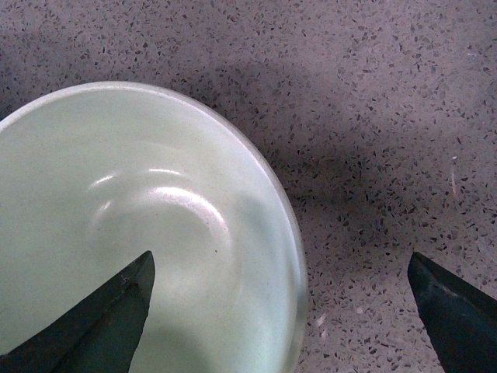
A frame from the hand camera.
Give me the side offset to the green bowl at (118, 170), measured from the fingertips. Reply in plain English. The left-right offset of the green bowl with respect to the end effector is 2.7 inches left.
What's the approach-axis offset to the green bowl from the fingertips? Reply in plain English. In the pointing direction, the distance still to close between the jaws and the green bowl is 2.0 inches.
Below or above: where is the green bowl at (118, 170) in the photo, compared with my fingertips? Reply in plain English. The green bowl at (118, 170) appears above the fingertips in the photo.
